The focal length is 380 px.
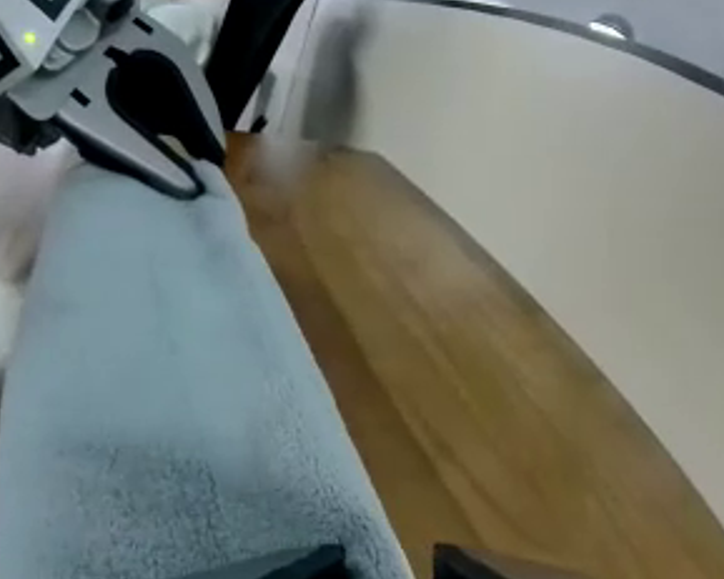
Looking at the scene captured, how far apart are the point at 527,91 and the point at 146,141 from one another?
0.382m

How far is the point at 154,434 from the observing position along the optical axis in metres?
0.119

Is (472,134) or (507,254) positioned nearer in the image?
(507,254)

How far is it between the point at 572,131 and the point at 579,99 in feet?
0.115

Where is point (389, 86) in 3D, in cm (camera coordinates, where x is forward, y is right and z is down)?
(62.6, 4.4, -34.7)

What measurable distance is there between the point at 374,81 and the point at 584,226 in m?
0.498

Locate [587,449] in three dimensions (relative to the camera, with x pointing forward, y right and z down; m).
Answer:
(0.216, 0.154, 0.104)

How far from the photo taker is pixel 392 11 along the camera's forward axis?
63.0cm

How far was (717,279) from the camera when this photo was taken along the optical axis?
225 mm

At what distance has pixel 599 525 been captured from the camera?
168 millimetres

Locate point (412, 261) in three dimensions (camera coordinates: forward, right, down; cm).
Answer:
(35.0, 4.6, -2.6)

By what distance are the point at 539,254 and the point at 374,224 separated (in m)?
0.173

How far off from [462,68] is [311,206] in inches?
11.73

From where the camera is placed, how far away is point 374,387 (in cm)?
20.8

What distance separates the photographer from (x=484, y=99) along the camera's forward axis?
0.447 m

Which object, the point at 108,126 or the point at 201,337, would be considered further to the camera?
the point at 108,126

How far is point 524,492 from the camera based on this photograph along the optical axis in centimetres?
17.5

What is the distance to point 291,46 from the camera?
3.499ft

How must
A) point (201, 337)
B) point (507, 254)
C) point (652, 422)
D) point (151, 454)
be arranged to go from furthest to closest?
point (507, 254) → point (652, 422) → point (201, 337) → point (151, 454)

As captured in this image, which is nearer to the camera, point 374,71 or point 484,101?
point 484,101

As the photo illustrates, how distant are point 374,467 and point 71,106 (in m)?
0.248

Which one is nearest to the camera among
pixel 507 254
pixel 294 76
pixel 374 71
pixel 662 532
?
pixel 662 532

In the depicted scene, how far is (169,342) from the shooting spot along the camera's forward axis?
0.147 meters
